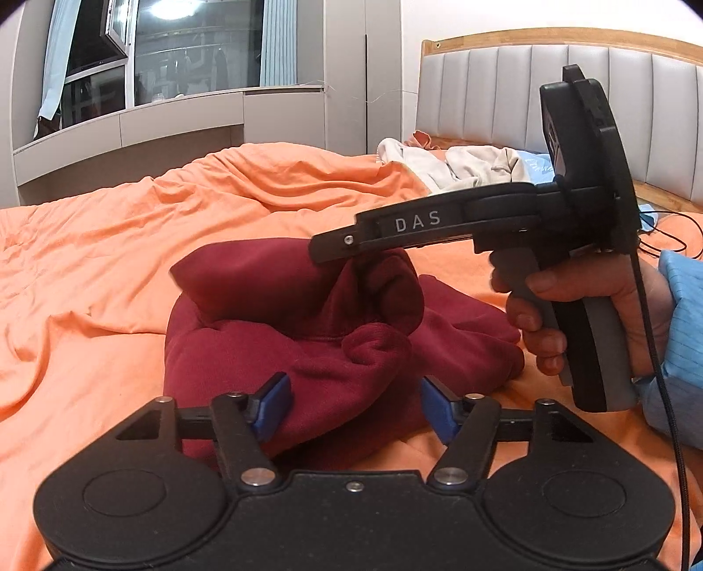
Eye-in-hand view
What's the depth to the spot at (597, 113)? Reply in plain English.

Approximately 9 cm.

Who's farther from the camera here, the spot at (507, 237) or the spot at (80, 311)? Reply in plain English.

Farther: the spot at (80, 311)

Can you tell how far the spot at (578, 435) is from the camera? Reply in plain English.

Around 7 cm.

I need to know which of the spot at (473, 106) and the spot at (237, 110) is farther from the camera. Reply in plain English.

The spot at (237, 110), it's more distant.

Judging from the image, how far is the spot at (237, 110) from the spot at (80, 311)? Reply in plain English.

Somewhere around 154 cm.

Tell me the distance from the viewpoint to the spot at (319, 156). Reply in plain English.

Roughly 82 cm from the viewpoint.

